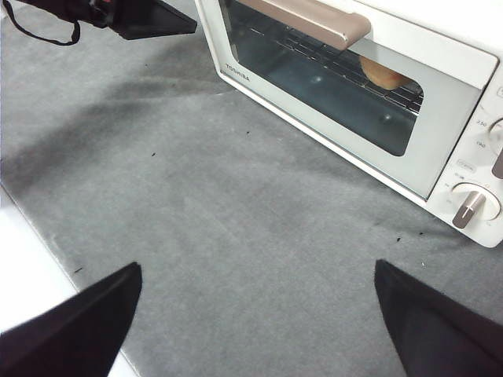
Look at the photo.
[request] Measure how far the oven at <464, 56> is from the gripper's fingertips. Use meters.
[reply] 0.179 m
